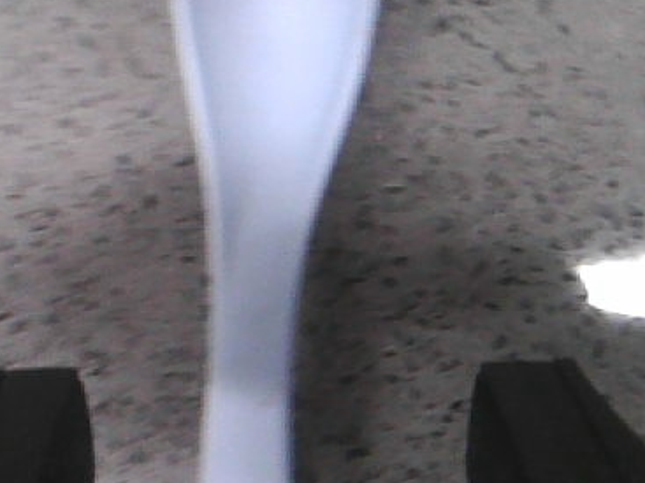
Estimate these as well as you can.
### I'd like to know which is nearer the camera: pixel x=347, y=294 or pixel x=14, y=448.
Pixel x=14, y=448

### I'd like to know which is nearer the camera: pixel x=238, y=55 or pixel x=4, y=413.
Pixel x=4, y=413

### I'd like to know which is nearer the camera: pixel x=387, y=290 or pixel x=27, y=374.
Pixel x=27, y=374

